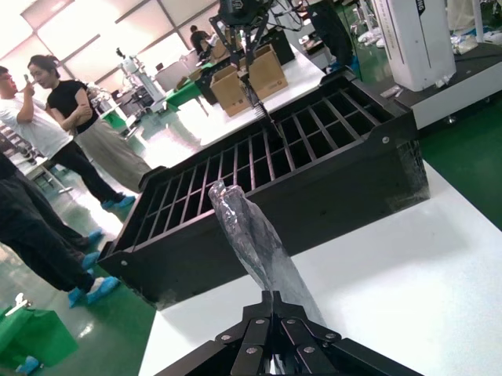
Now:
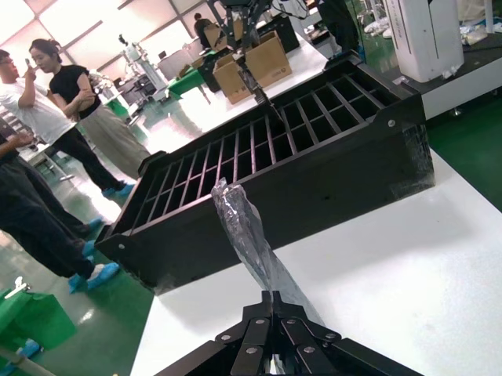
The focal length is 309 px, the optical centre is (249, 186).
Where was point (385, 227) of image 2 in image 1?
[383, 240]
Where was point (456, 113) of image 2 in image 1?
[451, 120]
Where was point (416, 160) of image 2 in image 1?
[410, 174]
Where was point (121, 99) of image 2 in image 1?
[119, 111]
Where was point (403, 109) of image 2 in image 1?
[397, 126]
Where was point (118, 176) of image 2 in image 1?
[116, 188]
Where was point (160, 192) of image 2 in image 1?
[161, 207]
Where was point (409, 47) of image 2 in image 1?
[402, 57]
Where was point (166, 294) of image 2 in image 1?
[168, 309]
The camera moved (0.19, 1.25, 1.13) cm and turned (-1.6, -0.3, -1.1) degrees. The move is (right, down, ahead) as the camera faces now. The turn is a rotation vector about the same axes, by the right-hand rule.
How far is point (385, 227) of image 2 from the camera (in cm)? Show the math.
Same point in image 1: (383, 240)
Lens distortion: small
Without the rotation = (383, 240) rotated by (1.6, 0.3, 1.1) degrees = (383, 234)
Parallax in y = 234 - 227 = 7 px, too small to triangulate
Estimated depth ≈ 47.3 cm
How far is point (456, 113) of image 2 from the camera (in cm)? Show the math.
Same point in image 1: (451, 120)
Lens distortion: small
Without the rotation = (451, 120) rotated by (1.6, 0.3, 1.1) degrees = (456, 115)
Parallax in y = 115 - 113 = 2 px, too small to triangulate
Estimated depth ≈ 158.2 cm
